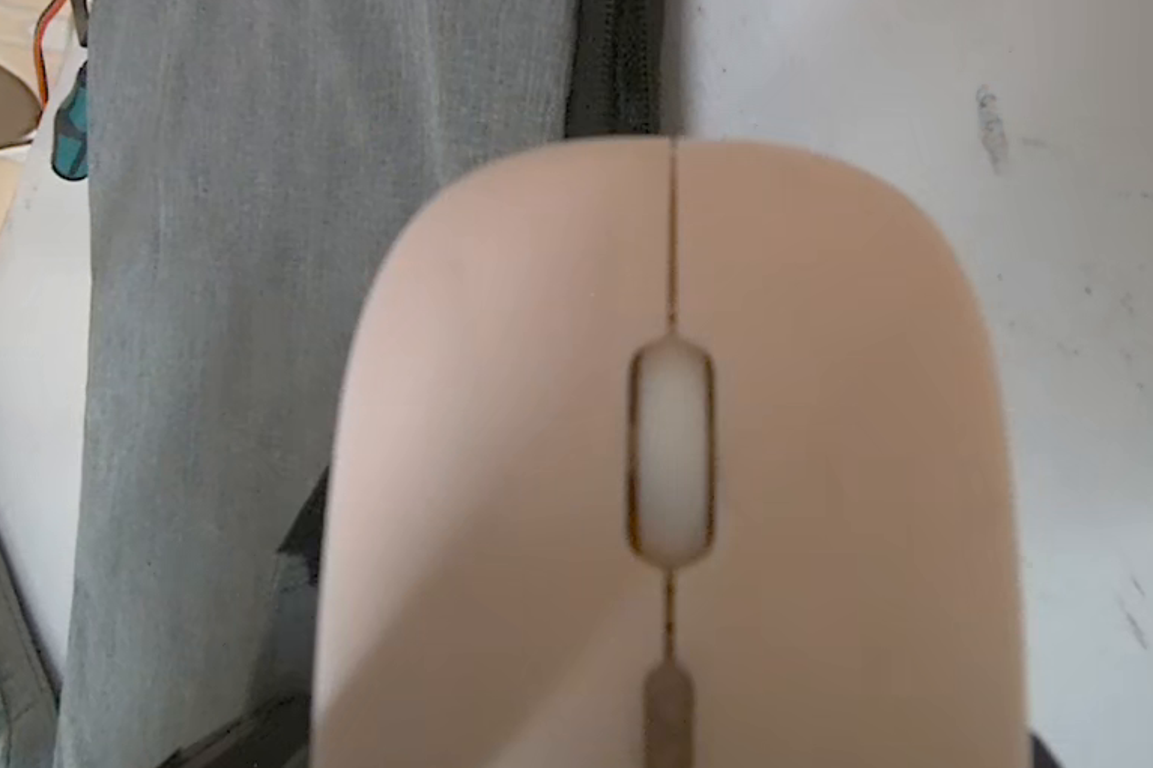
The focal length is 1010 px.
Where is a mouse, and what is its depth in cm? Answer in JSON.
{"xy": [672, 696], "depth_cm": 6.9}
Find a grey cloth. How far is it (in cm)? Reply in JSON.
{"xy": [332, 45], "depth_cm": 29.6}
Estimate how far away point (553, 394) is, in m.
0.075
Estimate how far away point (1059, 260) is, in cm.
18.1
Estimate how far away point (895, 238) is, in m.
0.079
